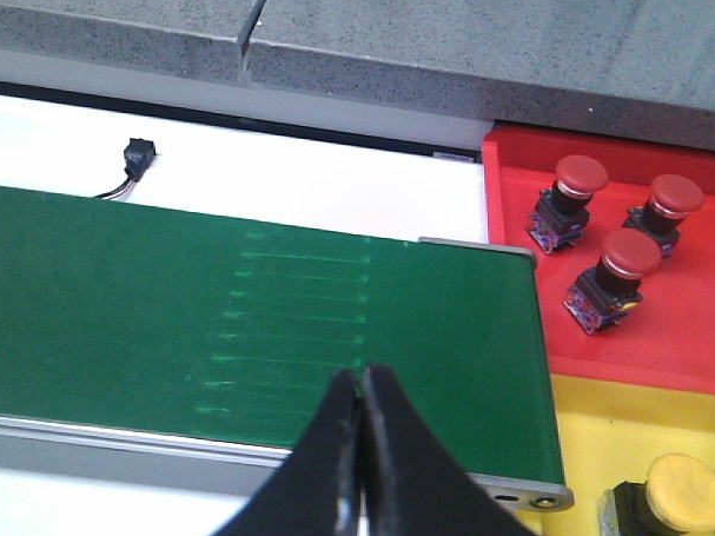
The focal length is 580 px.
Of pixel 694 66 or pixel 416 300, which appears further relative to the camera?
pixel 694 66

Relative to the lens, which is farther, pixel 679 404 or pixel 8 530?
pixel 679 404

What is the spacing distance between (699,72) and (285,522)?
1.860 feet

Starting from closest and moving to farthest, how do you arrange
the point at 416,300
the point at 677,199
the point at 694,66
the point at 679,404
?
the point at 416,300 → the point at 679,404 → the point at 677,199 → the point at 694,66

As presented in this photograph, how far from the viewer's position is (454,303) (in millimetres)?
350

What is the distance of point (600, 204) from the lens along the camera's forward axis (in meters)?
0.52

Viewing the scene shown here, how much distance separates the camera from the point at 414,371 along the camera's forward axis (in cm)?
31.8

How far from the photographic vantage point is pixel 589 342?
1.383 ft

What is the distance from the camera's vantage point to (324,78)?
18.98 inches

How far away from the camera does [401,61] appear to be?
467 mm

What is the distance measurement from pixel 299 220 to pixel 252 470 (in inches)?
8.94

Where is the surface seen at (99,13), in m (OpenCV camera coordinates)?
(-0.207, -0.204, 0.465)

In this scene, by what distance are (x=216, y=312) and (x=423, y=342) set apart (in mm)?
119

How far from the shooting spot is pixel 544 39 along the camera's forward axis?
1.682 feet

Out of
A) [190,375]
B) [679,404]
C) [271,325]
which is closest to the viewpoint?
[190,375]

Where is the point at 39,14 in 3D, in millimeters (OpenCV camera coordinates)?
(-254, -202, 463)

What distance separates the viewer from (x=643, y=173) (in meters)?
0.53

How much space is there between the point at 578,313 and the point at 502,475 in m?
0.18

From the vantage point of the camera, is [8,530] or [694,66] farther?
[694,66]

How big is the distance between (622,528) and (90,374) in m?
0.29

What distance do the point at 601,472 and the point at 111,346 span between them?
0.974ft

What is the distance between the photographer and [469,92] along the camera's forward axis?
47.8cm

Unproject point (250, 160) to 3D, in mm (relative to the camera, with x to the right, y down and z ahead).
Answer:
(-95, -95, 515)
